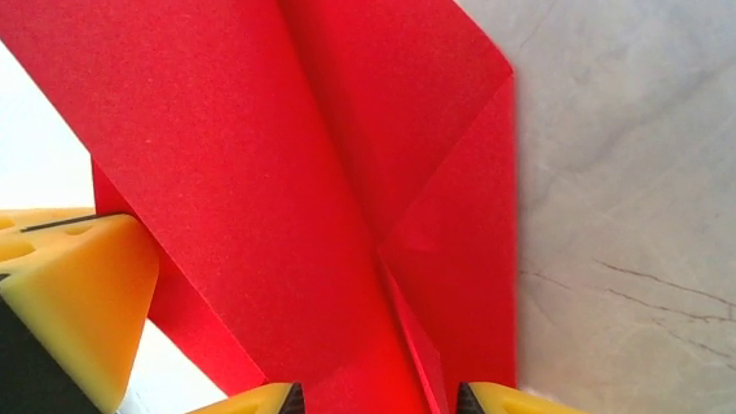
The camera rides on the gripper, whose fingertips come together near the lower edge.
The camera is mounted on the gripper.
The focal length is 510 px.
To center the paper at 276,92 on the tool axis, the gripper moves 2.1 cm left and 5.0 cm up.
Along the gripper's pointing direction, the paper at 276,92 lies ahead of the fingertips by 3.4 cm.
